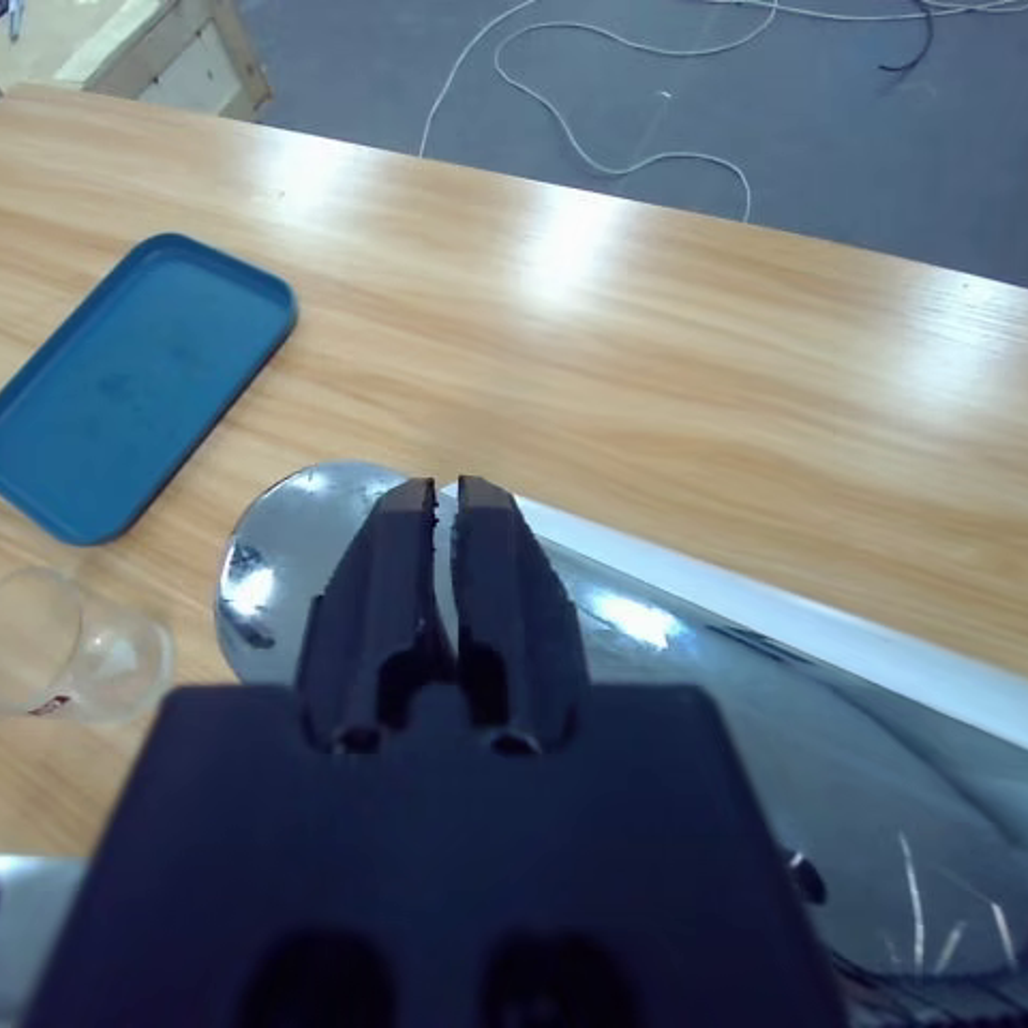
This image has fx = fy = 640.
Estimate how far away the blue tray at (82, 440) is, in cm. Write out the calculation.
Physical size ≈ 23.6 cm
Edges: (22, 510), (232, 258)
Size in pixels = √((232 - 22)² + (510 - 258)²) = 328 px
Distance = focal length · physical size / size in pixels = 640 · 23.6 / 328 = 46.0 cm
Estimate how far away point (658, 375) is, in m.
0.388
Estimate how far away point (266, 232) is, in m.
0.493
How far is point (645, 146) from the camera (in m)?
1.425
